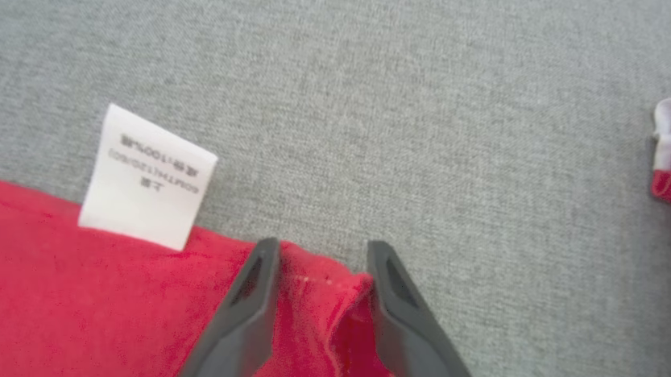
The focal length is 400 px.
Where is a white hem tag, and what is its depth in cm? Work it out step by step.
Location: (147, 176)
Opposite edges: (94, 164), (205, 193)
Size in pixels = √((205 − 94)² + (193 − 164)²) = 115 px
True size ≈ 2.6 cm
Depth = focal length × true size ÷ size in pixels = 400 × 2.6 ÷ 115 = 9.0 cm
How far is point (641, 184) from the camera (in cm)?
13.1
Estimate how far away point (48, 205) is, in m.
0.11
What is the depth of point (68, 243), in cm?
11.0
